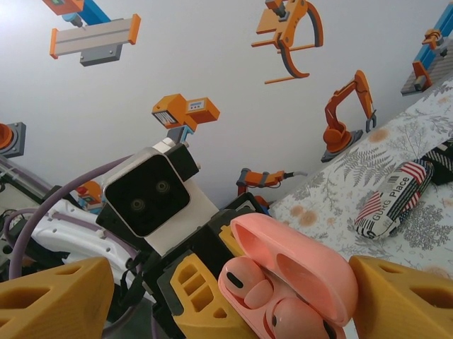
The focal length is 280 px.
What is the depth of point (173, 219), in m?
0.18
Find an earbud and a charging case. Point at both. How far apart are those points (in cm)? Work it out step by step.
Earbud: pixel (244, 279), depth ≈ 10.8 cm
Charging case: pixel (330, 287), depth ≈ 7.9 cm
Offset across the image ≈ 2.5 cm
Depth offset = 10.8 − 7.9 = 2.9 cm
Straight-line distance = √(offset across the image² + depth offset²) = √(2.5² + 2.9²) = 3.8 cm
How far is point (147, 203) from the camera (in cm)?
16.9
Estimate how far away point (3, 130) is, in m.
0.59
